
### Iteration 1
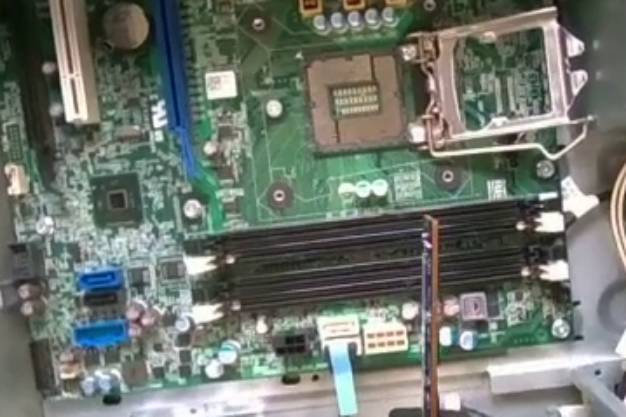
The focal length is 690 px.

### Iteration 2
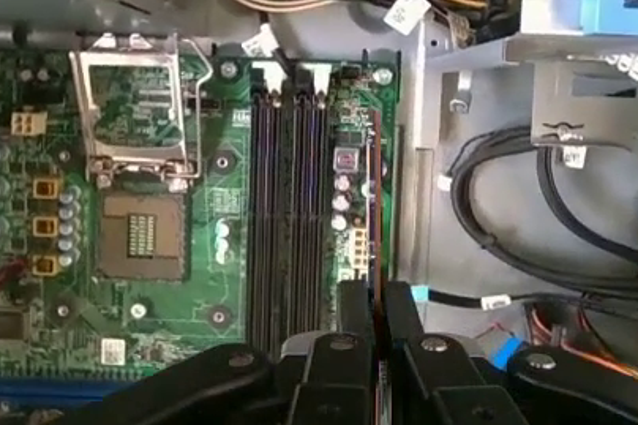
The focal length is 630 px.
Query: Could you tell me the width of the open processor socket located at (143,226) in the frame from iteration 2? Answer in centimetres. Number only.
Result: 4.2
